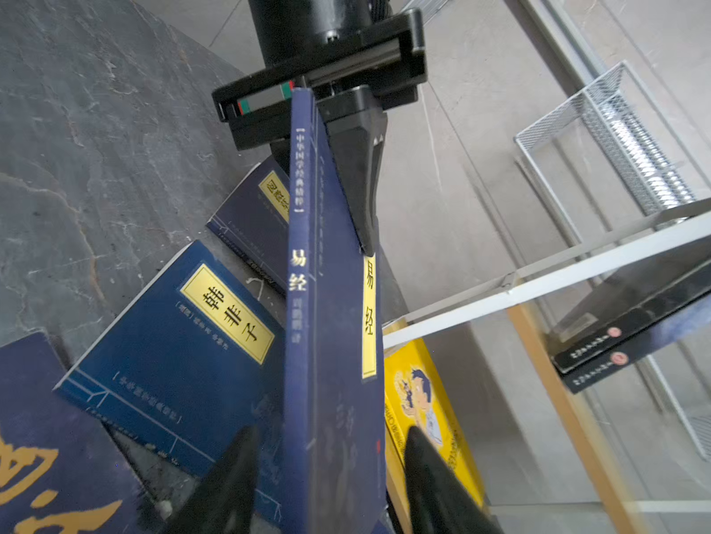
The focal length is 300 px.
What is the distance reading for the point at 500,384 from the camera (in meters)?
0.577

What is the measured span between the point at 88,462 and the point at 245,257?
0.196 m

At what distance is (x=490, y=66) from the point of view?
579mm

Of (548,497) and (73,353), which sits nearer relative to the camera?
(73,353)

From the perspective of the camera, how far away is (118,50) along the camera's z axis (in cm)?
28.8

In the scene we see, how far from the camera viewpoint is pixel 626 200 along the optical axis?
1.632 feet

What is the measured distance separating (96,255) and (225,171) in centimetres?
17.7

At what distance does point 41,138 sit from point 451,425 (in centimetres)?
51.8

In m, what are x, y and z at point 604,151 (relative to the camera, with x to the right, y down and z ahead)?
(0.385, -0.168, 0.505)

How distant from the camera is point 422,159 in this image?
2.088 ft

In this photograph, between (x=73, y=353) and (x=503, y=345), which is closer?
(x=73, y=353)

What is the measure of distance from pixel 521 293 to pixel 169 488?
0.276 m

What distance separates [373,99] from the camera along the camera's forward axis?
13.8cm

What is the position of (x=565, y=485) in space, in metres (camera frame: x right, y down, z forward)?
(0.350, 0.346, 0.537)

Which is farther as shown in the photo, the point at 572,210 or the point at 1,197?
the point at 572,210

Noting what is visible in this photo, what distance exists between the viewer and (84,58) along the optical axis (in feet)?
0.825

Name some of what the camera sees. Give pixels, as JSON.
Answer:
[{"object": "yellow title label", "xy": [369, 331]}]

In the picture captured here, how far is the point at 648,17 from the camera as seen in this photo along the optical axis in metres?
0.483
